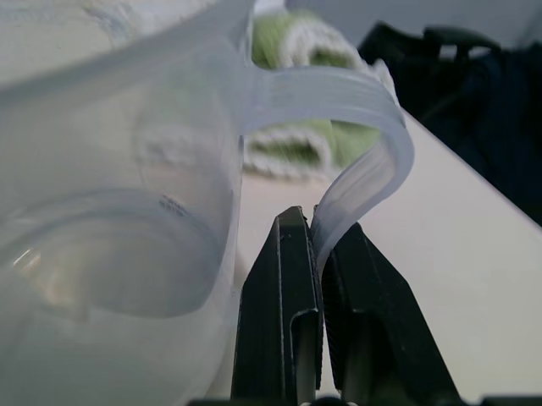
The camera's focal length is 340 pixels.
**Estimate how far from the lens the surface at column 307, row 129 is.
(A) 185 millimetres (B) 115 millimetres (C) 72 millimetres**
A

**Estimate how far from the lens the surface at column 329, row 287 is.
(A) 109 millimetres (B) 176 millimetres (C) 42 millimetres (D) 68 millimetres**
D

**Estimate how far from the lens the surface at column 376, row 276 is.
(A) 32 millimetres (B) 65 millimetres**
B

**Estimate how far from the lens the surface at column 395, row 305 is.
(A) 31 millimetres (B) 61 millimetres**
B

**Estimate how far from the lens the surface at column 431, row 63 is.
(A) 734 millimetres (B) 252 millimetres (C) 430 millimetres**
A

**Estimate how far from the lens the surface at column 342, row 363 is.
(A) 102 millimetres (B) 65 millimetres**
B

